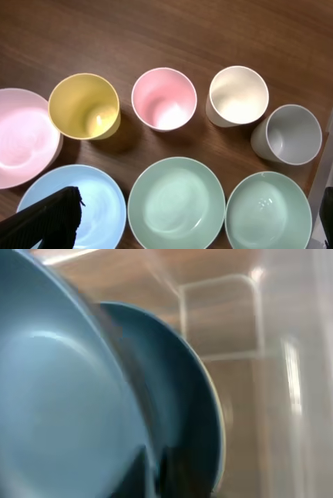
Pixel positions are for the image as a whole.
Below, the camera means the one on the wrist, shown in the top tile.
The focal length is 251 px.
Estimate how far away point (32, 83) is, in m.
0.357
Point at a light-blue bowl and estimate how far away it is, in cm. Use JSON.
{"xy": [94, 198], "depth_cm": 33.3}
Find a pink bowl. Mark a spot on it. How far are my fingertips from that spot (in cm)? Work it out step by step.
Where the fingertips would meet: pixel (200, 199), depth ≈ 9.5 cm
Pink bowl: pixel (5, 138), depth ≈ 33.3 cm
Ahead = object depth - fingertip depth = 33.3 - 9.5 = 23.8 cm
Right of the fingertips ≈ -26.4 cm
Down from the fingertips ≈ 0.3 cm
Total distance = √(ahead² + right² + down²) = √(23.8² + (-26.4)² + 0.3²) = 35.5 cm
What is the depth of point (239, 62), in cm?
41.7
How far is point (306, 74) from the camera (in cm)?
43.3
